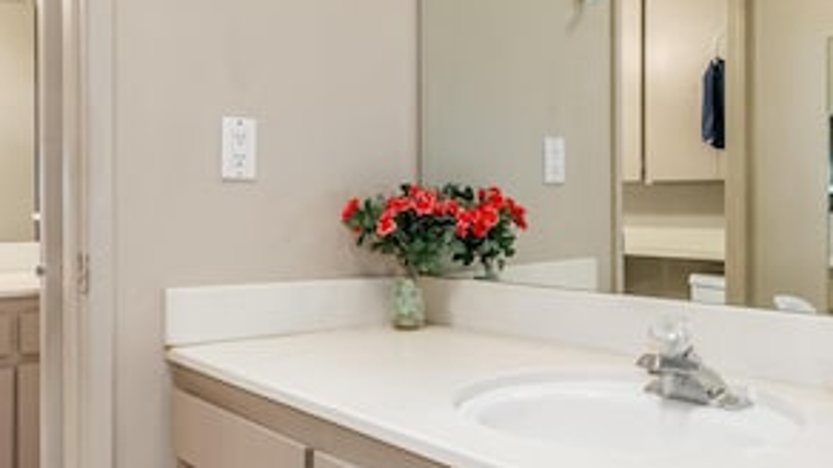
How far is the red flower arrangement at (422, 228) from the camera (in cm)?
169.8
